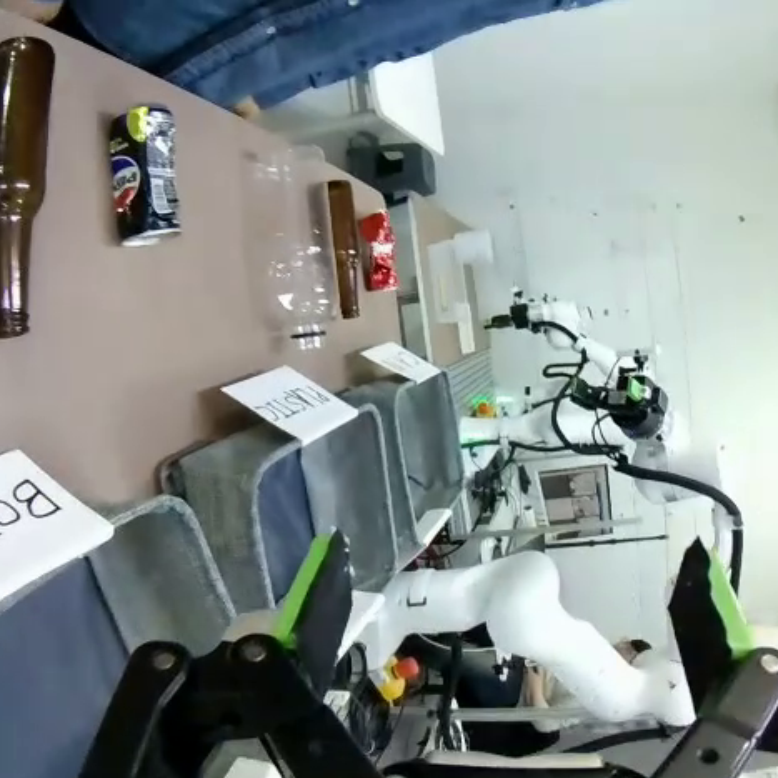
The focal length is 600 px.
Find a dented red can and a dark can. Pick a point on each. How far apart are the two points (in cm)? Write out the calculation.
Dented red can: pixel (379, 250), depth: about 92.9 cm
Dark can: pixel (144, 150), depth: about 37.5 cm
Offset across the image: about 12.4 cm
Depth offset = 92.9 - 37.5 = 55.4 cm
Straight-line distance = sqrt(offset across the image^2 + depth offset^2) = sqrt(12.4^2 + 55.4^2) = 56.8 cm
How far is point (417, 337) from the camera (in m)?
1.696
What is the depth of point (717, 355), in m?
2.685
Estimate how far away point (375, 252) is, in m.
0.923
